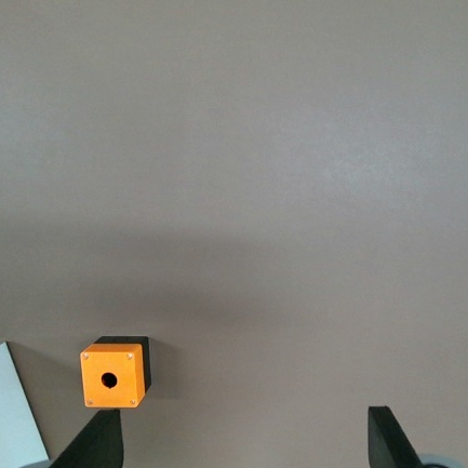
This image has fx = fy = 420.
Question: remaining gripper advance to the orange box @ (x=115, y=362) (meters)?
Answer: 0.374 meters

Question: The orange box @ (x=115, y=362): left or right of the hand?
Answer: left

